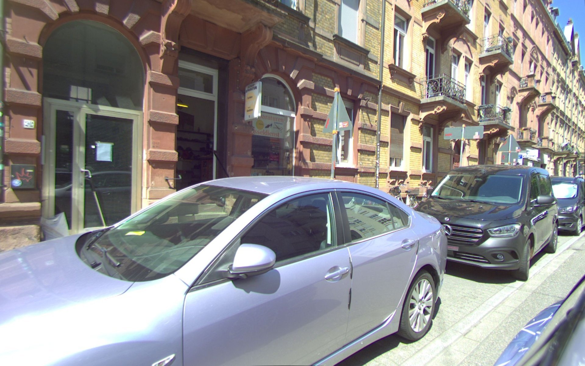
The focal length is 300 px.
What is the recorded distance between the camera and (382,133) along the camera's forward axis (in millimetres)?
10623

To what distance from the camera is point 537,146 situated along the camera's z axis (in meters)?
24.6

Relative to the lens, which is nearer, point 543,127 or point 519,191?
point 519,191

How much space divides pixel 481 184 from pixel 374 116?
4413 mm

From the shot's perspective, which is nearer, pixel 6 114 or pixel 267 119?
pixel 6 114

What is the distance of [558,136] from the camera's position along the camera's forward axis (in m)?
31.1

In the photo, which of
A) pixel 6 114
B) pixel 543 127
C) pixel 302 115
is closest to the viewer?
pixel 6 114

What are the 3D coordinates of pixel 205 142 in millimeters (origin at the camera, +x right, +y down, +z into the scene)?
(-1925, -820, 7003)

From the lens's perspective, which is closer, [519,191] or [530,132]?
[519,191]

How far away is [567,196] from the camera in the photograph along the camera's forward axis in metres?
8.81

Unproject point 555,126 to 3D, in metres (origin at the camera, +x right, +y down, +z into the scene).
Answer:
(26.14, -5.00, 29.61)

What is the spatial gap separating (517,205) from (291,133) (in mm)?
4927

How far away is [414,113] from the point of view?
1194 cm

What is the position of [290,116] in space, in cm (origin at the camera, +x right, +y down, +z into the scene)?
(6, -156, 784)

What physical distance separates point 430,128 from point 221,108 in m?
10.3

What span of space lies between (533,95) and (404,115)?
677 inches

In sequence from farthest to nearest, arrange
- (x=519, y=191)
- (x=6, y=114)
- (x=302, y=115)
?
(x=302, y=115) → (x=519, y=191) → (x=6, y=114)

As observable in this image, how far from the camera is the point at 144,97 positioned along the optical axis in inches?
217

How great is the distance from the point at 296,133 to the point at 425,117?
293 inches

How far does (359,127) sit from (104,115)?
7.09 meters

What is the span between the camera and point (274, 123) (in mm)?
8423

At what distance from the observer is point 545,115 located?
2608 centimetres

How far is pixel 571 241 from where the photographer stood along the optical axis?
7611 mm
